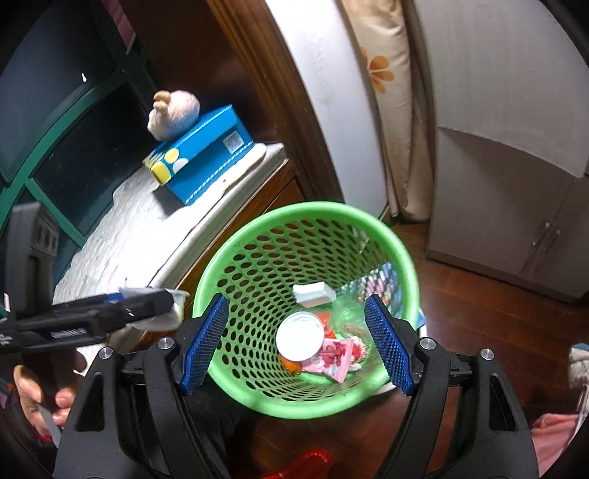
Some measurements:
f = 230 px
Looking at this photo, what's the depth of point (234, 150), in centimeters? 34 centimeters.
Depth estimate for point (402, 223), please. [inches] 33 inches.
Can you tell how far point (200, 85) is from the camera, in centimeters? 32 centimeters.
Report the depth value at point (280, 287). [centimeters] 42 centimeters.
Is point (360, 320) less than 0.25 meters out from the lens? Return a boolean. False
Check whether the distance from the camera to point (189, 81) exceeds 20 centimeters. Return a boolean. True
